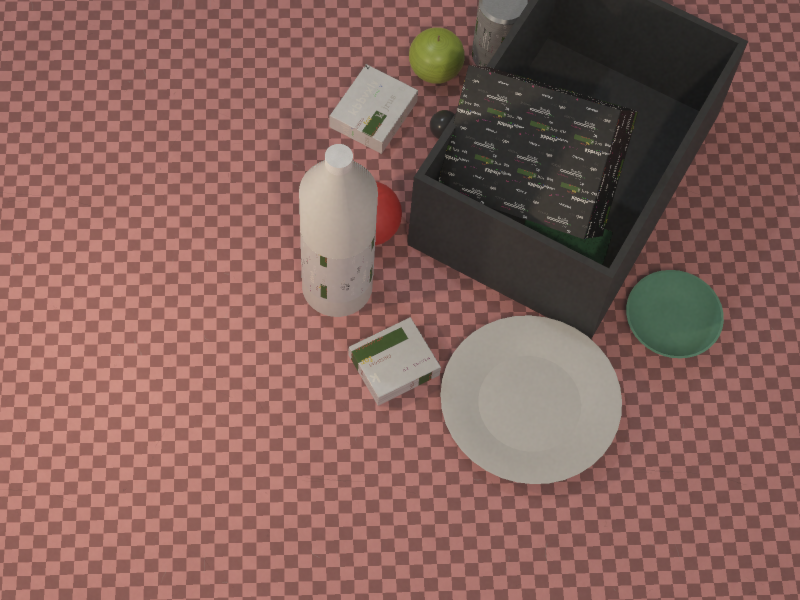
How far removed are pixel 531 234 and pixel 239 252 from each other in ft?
1.279

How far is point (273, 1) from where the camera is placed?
7.194 feet

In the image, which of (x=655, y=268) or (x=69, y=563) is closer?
(x=69, y=563)

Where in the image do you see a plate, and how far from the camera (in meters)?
(531, 399), 1.948 meters

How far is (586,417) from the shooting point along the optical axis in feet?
6.358

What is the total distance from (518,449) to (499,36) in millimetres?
538

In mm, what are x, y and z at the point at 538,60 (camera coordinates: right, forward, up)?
(186, 2165, 321)

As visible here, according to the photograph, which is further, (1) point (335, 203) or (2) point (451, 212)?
(2) point (451, 212)

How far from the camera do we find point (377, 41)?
7.123ft

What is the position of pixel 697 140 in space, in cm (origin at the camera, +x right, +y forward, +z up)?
(37.1, 201.2, 19.9)

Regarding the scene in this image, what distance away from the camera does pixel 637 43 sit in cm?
209.0

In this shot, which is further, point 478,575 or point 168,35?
point 168,35

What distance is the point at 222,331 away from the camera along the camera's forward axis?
197.5 cm

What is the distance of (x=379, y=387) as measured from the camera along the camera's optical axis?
1.922 m

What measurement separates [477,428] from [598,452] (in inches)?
5.73

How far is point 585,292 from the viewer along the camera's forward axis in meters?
1.898

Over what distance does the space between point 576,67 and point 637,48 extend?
98 mm

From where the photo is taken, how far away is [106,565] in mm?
1842
